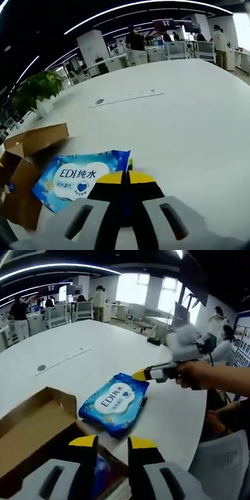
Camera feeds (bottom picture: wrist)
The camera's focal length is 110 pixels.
Prompt: What is the depth value of the large white round table @ (72, 349) in cm? Tell me briefly.
Response: Somewhere near 48.7 centimeters.

Prompt: Give me the direct distance from the spot at pixel (100, 410) to the large white round table @ (72, 349). (Unit: cm) Tell me briefly.
Response: It comes to 39.3 centimeters.

Prompt: Need depth of the spot at pixel (128, 417) from the camera. (Unit: cm) Tell me briefly.
Response: The depth is 22.2 centimeters.

